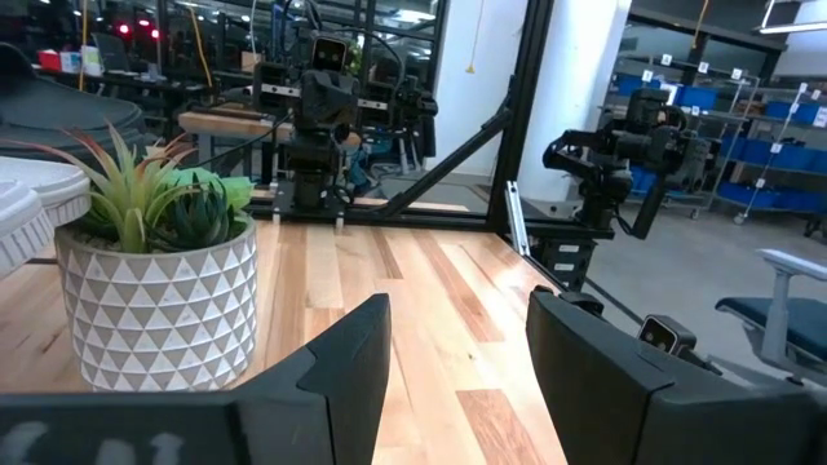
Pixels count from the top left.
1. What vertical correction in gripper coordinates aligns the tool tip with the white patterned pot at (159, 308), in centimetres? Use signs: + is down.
8.5
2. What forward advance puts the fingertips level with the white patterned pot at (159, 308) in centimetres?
15.0
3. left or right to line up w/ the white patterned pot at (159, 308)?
left
